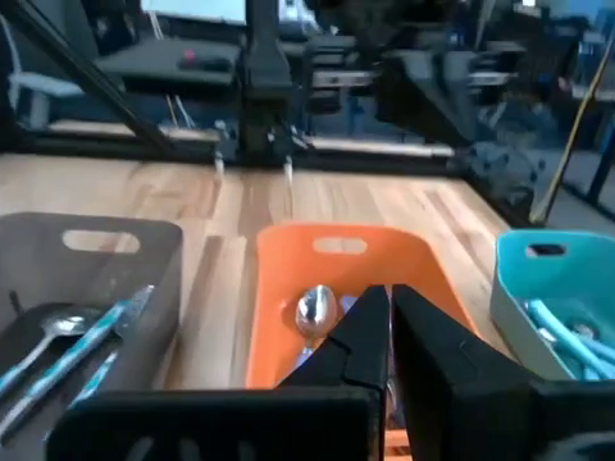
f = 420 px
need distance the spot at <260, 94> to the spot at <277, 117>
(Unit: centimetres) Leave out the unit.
5
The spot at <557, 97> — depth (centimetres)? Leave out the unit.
215
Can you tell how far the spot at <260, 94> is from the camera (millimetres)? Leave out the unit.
624
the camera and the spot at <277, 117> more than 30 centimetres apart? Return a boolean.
true
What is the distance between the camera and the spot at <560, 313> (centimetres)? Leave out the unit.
39
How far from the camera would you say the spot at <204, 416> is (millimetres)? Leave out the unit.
36
